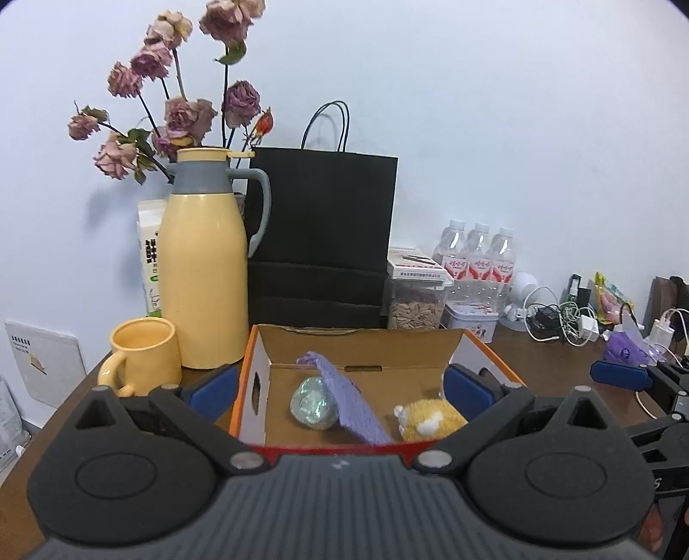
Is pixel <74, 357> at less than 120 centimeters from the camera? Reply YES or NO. YES.
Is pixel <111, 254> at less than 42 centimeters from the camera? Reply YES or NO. NO.
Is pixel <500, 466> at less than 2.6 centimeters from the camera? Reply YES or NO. NO.
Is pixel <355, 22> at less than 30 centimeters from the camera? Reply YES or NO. NO.
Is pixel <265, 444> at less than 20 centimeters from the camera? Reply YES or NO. NO.
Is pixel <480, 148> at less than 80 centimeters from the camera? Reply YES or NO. YES.
